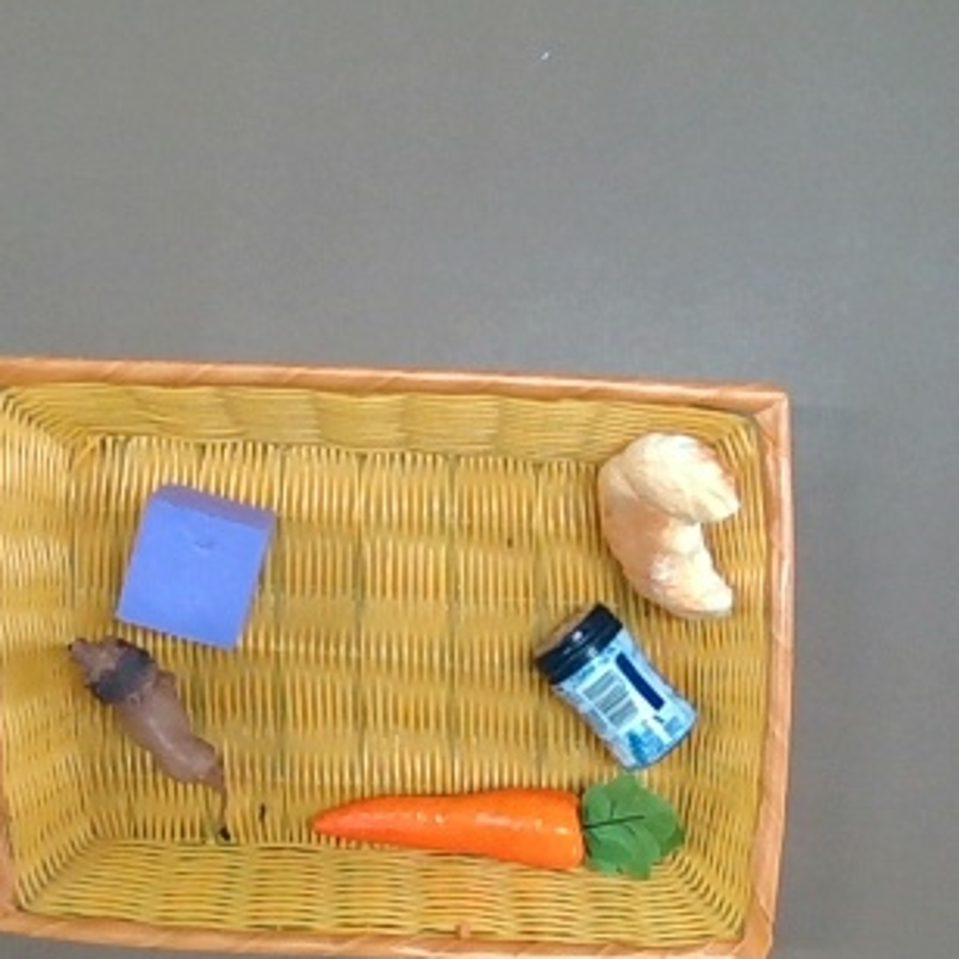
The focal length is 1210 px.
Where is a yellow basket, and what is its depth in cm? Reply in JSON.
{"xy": [434, 493], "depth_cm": 62.3}
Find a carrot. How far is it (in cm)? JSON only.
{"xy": [524, 823], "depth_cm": 62.2}
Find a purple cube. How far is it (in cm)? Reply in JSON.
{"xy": [197, 549], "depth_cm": 57.5}
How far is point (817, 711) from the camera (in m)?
0.644
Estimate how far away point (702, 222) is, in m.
0.615
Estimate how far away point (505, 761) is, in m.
0.645
